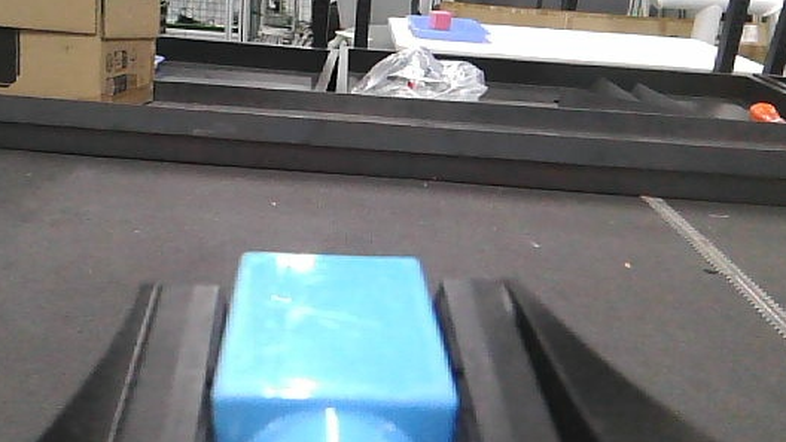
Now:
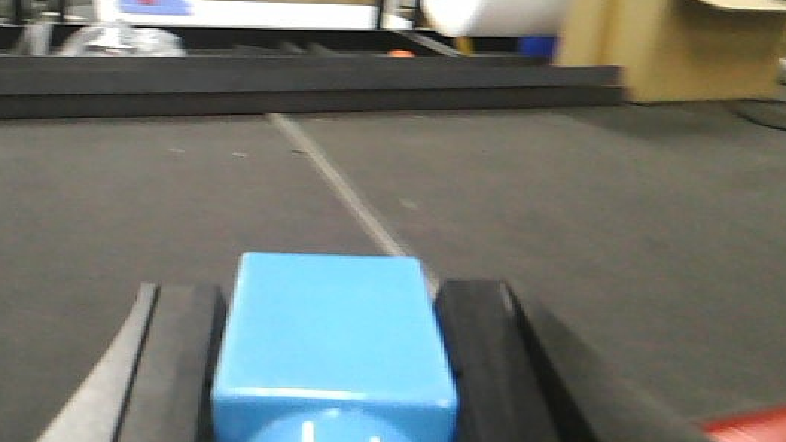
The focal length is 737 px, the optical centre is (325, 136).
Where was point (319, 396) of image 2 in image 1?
moved
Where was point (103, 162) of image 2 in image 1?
[436, 241]
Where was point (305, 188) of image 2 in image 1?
[707, 317]
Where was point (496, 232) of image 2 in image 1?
out of view
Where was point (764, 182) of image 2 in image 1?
out of view
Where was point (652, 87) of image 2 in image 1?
out of view
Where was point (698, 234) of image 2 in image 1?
out of view
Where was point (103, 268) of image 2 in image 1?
hidden
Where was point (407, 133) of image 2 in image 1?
out of view
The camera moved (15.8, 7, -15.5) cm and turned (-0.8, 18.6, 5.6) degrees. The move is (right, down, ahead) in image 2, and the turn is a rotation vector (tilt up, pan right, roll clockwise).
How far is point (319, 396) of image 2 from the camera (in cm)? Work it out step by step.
In image 1: it moved, so can't triangulate
Estimated depth ≈ 8.8 cm
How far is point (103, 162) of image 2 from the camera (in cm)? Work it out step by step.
In image 1: (436, 241)
Lens distortion: small
Without the rotation = (436, 241) rotated by (0.8, -18.6, -5.6) degrees = (204, 231)
Shift in x = 204 − 103 = 101 px
Pixels from centre = 204 − 325 = -121 px
Depth = (focal length × move right − pixels from centre × move ahead) ÷ shift = (737 × 15.8 − (-121) × (-15.5)) ÷ 101 = (11644.6 − 1875.5) ÷ 101 = 9769.1 ÷ 101 = 96.7 cm
